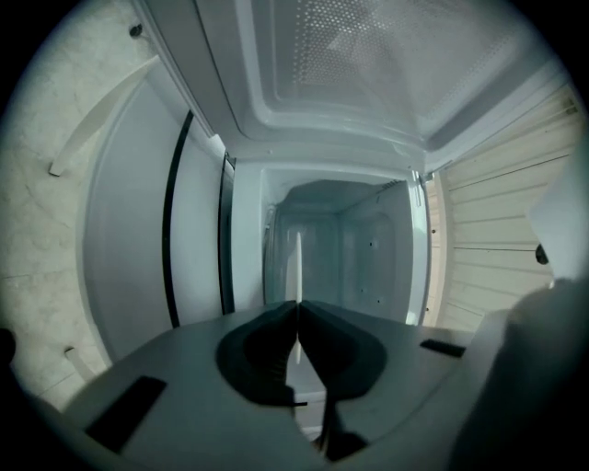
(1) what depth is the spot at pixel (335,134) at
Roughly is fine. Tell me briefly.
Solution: It's roughly 4 in from the lens.
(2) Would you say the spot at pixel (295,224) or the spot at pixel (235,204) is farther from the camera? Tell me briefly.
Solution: That would be the spot at pixel (295,224).
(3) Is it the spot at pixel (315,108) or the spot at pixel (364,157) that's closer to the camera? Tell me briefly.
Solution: The spot at pixel (315,108) sits closer.
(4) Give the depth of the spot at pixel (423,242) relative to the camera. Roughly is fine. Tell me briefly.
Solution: Close to 5 in.
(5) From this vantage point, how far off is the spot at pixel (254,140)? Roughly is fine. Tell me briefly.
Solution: It's roughly 4 in from the lens.
